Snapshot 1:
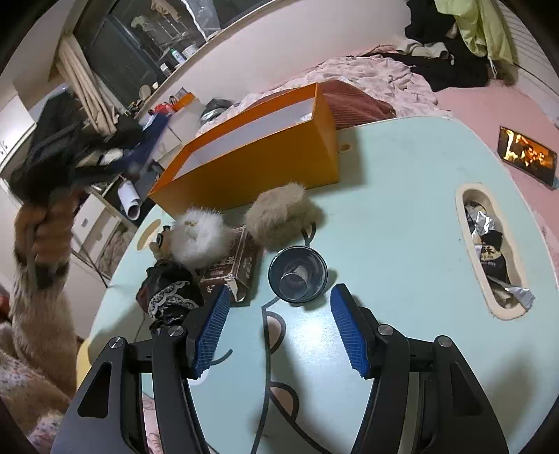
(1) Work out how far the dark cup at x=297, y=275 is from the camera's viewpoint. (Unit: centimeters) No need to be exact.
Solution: It's roughly 13 centimetres from the lens.
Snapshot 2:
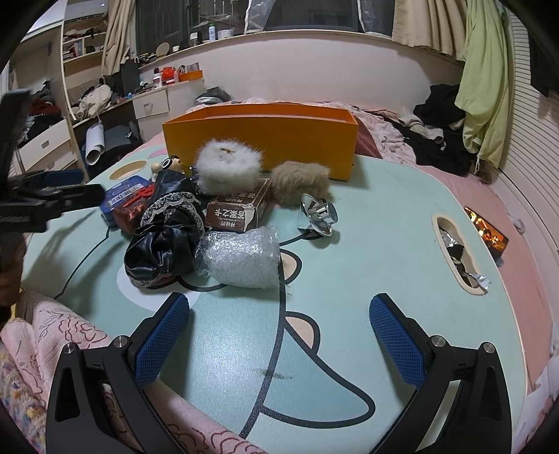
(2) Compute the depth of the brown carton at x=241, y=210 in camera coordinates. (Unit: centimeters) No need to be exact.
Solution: Roughly 15 centimetres.
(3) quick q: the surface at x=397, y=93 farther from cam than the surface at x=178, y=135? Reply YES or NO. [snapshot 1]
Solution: NO
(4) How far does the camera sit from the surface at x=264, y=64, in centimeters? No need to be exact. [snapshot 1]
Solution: 102 centimetres, roughly.
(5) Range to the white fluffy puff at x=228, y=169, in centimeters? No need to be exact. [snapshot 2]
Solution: Its depth is about 14 centimetres.
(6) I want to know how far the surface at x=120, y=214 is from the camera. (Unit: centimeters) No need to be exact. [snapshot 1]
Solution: Approximately 128 centimetres.
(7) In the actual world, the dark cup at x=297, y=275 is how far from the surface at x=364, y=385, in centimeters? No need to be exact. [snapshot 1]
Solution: Straight line: 7 centimetres.
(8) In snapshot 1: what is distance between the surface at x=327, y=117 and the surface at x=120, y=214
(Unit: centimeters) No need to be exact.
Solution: 165 centimetres
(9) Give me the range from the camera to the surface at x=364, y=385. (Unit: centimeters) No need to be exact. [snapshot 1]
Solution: Around 8 centimetres.
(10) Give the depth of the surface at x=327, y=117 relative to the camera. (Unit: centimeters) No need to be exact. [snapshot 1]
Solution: Roughly 20 centimetres.
